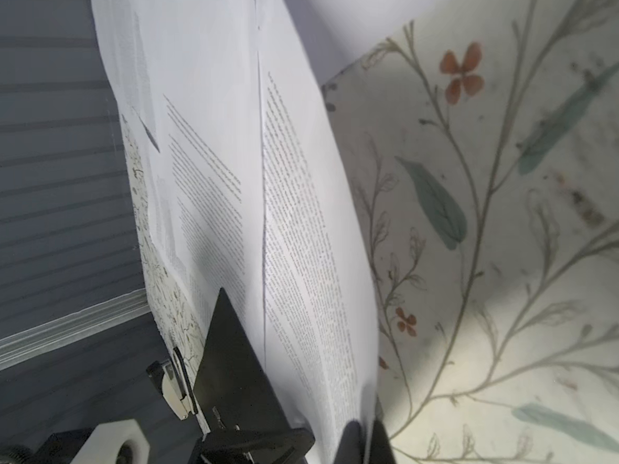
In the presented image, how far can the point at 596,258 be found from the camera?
0.236 feet

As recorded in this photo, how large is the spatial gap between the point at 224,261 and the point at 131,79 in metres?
0.216

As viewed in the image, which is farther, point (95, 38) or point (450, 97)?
point (95, 38)

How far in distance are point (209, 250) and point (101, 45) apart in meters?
0.301

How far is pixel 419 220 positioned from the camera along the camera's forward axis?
0.381 feet

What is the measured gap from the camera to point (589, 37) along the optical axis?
0.063 m

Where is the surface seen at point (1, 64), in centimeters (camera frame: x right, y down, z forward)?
(-34.2, -17.8, 46.8)

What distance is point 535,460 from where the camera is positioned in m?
0.100

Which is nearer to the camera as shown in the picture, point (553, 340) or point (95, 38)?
point (553, 340)

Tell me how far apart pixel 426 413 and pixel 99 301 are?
97.9 cm

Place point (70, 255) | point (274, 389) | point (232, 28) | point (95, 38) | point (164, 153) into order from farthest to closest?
point (70, 255)
point (95, 38)
point (164, 153)
point (274, 389)
point (232, 28)

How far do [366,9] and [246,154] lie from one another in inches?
4.73

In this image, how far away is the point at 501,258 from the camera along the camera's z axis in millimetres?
93

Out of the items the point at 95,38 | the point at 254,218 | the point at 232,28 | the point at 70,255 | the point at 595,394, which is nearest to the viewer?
the point at 595,394

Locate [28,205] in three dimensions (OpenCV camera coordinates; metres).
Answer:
(-0.432, -0.037, 0.636)

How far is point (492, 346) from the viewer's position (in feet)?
0.339

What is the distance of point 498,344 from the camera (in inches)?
3.98

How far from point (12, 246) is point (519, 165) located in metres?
0.809

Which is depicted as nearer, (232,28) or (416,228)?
(416,228)

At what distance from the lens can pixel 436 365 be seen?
0.128 metres

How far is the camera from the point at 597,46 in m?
0.063

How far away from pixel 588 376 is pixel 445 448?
0.078 metres

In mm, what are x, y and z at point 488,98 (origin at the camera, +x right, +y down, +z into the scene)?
(46, -32, 85)
